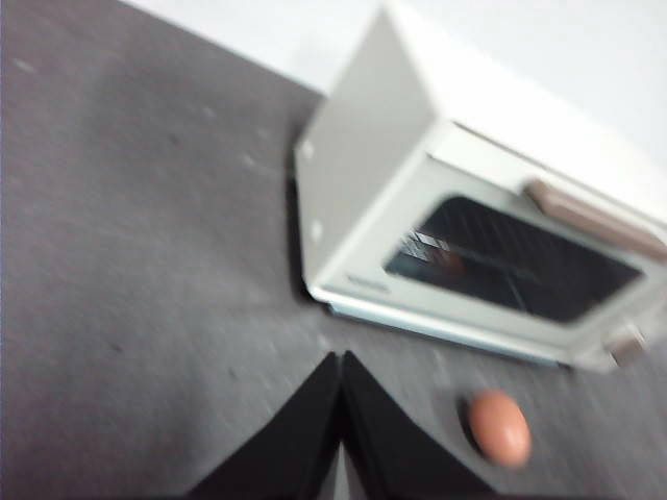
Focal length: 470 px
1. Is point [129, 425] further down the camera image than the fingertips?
Yes.
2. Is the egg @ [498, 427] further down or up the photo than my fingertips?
In the photo, the egg @ [498, 427] appears further down.
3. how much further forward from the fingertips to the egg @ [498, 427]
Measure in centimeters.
The approach depth from the fingertips to the egg @ [498, 427] is about 19.8 centimeters.
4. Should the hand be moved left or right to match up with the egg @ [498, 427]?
Aligning the TCP with the egg @ [498, 427] requires a shift to the right.
